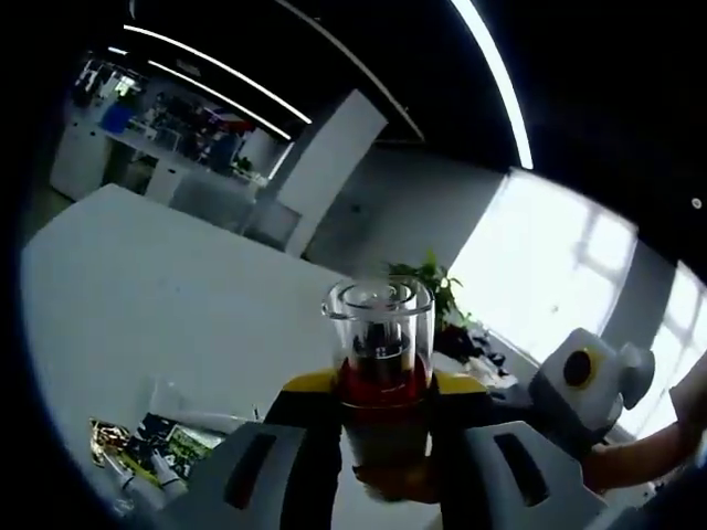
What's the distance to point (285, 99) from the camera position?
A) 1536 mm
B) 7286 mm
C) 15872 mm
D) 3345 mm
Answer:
D)
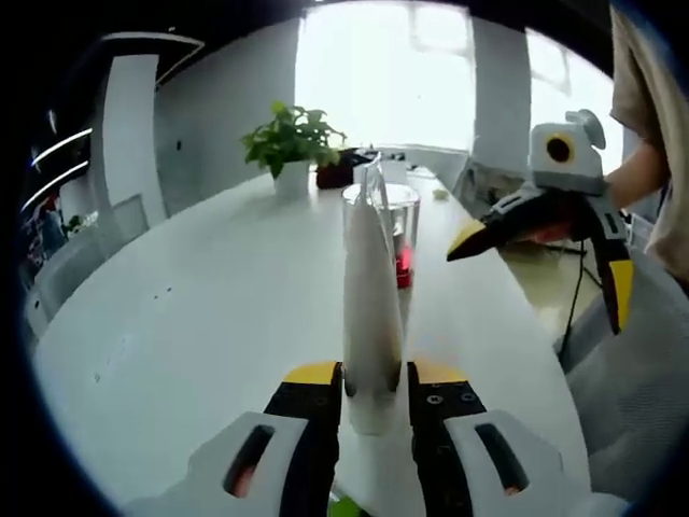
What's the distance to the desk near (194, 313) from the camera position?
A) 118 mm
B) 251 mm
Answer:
B)
